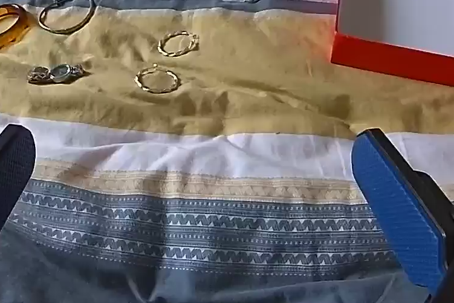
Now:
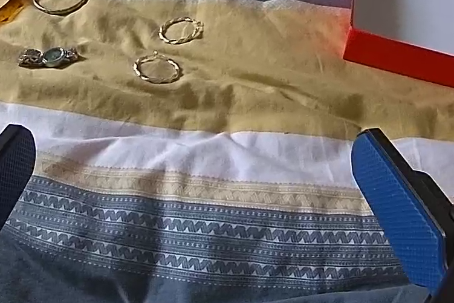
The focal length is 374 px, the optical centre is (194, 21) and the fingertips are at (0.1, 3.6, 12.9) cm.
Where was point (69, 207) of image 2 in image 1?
[81, 208]
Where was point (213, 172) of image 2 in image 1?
[211, 170]
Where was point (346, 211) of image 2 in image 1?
[335, 201]
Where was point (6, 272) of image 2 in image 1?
[25, 272]
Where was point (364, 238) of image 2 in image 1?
[353, 225]
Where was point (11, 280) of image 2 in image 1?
[29, 280]
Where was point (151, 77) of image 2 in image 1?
[151, 87]
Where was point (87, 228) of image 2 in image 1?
[98, 226]
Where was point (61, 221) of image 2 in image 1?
[74, 221]
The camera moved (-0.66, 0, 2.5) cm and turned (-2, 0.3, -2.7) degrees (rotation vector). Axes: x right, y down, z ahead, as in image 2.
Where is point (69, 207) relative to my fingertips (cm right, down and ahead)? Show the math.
Same point in image 1: (81, 208)
Lens distortion: significant, but it mostly cancels in the depth
With the camera's turn undone = (81, 208) rotated by (2, -0.3, 2.7) degrees = (72, 187)
Disparity in y = 187 - 207 = -20 px
Pixels from centre = 187 - 21 = 166 px
Depth = (focal length * move down - pixels from centre * move ahead) / disparity = (374 * 0 - 166 * 2.5) / (-20) = (0 - 415) / (-20) = -415 / (-20) = 20.8 cm
Right of the camera: about -7.9 cm
Down from the camera: about 11.8 cm
Offset = (right, down, depth) - fingertips = (-7.9, 11.8, 20.8) - (0.1, 3.6, 12.9) = (-8.0, 8.2, 7.9) cm
Between the fingers? no
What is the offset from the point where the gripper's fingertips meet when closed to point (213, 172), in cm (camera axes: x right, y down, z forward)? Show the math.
Same point in image 1: (211, 170)
Lens distortion: too large to triangulate
Depth by eye: about 23.3 cm
Right of the camera: about 1.3 cm
Down from the camera: about 10.0 cm
Offset = (right, down, depth) - fingertips = (1.3, 10.0, 23.3) - (0.1, 3.6, 12.9) = (1.2, 6.4, 10.4) cm
Between the fingers? no
